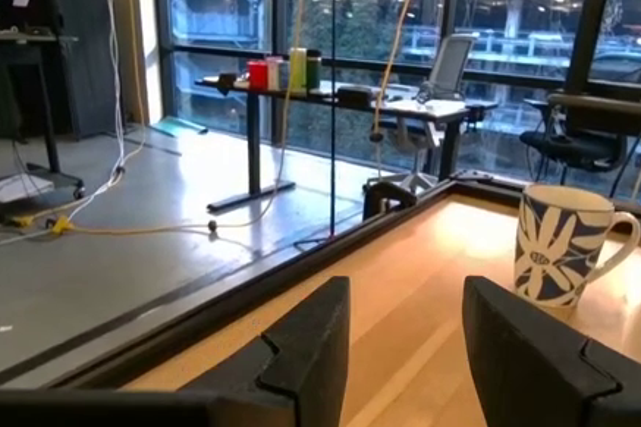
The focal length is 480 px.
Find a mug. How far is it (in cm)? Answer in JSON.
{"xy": [569, 217], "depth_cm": 43.7}
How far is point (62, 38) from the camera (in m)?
3.234
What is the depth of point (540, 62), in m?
3.028
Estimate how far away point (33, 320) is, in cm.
177.3
